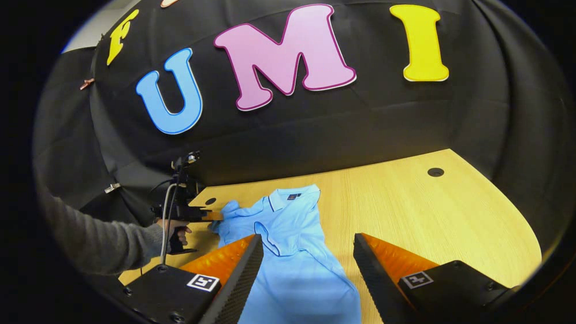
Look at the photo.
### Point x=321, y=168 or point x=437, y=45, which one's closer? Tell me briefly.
Point x=437, y=45, by the look of it.

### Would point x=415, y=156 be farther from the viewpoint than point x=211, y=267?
yep

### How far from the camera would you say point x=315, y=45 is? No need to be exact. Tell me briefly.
Depth: 42 centimetres.

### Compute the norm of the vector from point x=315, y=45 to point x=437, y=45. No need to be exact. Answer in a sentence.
It comes to 38 centimetres.

